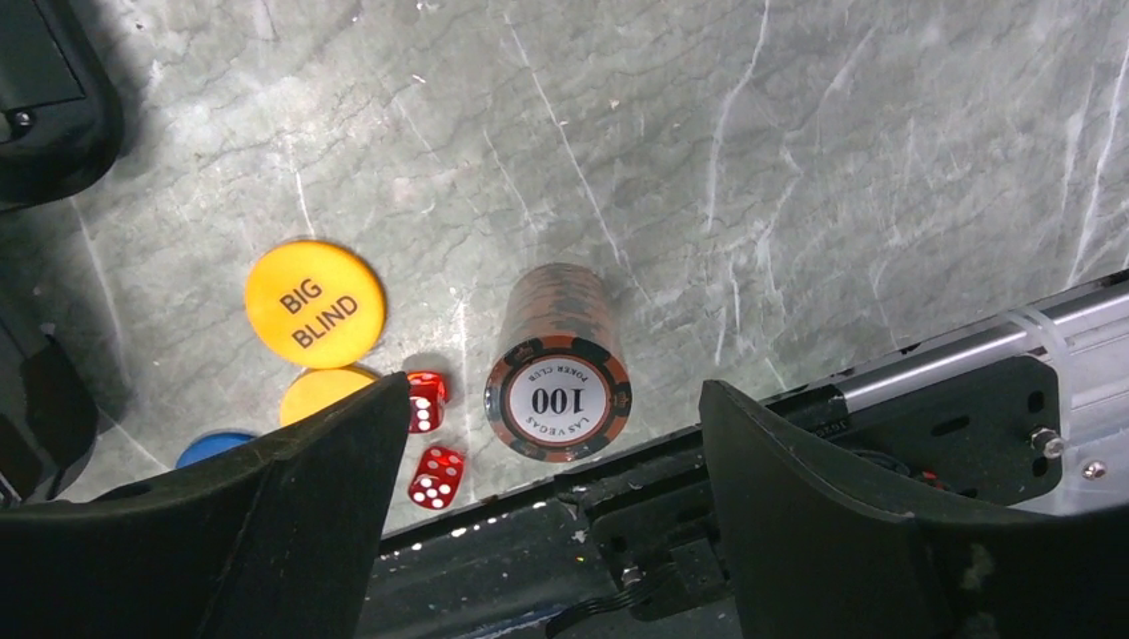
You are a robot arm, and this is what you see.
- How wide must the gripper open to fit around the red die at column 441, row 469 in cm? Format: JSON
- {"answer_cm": 1.7}
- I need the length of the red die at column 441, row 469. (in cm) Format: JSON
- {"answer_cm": 2.4}
